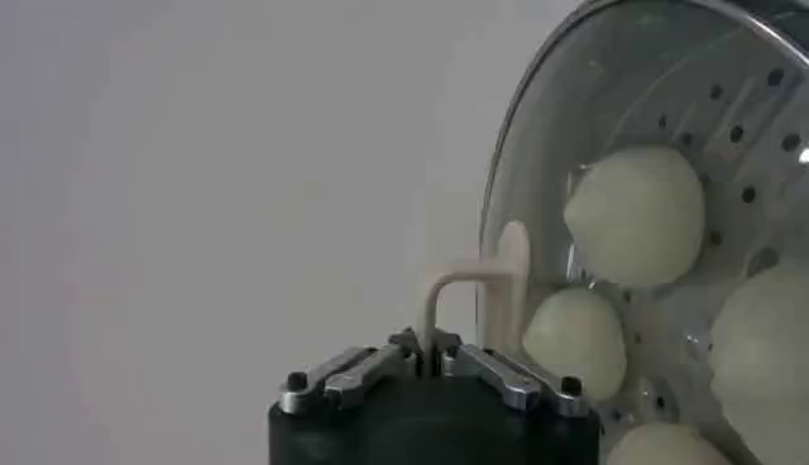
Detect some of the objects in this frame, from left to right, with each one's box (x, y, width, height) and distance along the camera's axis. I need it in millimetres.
- white steamed bun: [522, 288, 105, 113]; 258 mm
- white steamed bun: [564, 147, 140, 140]; 200 mm

